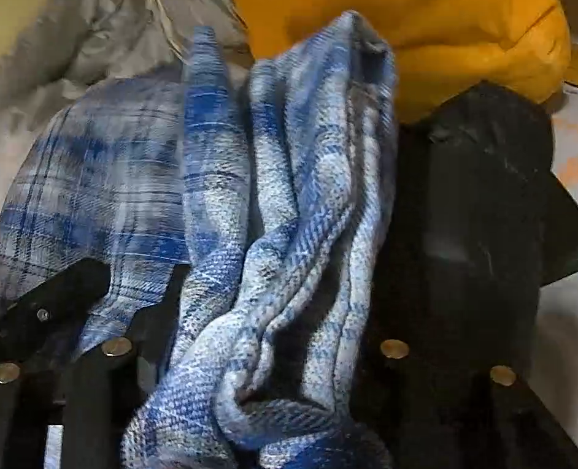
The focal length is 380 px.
- farther object (point x=94, y=46 | point x=358, y=103): point x=94, y=46
- point x=353, y=216 range from camera (centimeters): 9.9
- depth of point x=138, y=149 (centimeters): 14.9
- point x=478, y=70 range from camera (centimeters): 23.0
- greater camera distance (point x=269, y=328, point x=40, y=241): point x=40, y=241
